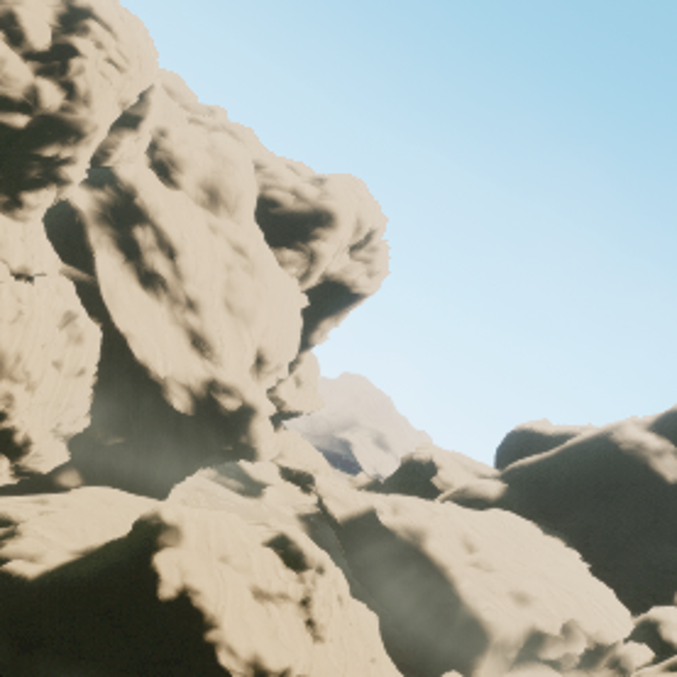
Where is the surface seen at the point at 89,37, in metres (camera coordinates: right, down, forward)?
(-17.19, -20.40, 63.90)

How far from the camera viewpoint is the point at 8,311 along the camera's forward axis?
5746 cm

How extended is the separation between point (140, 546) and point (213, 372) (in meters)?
40.1

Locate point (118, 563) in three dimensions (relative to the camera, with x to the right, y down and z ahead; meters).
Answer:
(-11.33, 12.00, 40.99)

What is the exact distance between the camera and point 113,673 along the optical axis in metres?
39.9

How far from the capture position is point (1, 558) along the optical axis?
4288 cm

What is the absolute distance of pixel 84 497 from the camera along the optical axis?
180ft

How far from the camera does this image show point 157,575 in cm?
3893

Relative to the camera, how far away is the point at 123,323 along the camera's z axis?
250ft

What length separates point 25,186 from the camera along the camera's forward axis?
205 ft

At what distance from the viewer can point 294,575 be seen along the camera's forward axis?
43901 mm

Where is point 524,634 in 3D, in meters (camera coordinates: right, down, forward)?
(17.11, 27.40, 67.04)

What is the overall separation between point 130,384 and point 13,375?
17.7 meters

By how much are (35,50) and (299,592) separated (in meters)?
41.9

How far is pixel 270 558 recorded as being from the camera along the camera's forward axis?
4363 centimetres

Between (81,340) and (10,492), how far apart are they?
1489 centimetres

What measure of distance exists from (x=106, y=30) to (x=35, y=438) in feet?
100
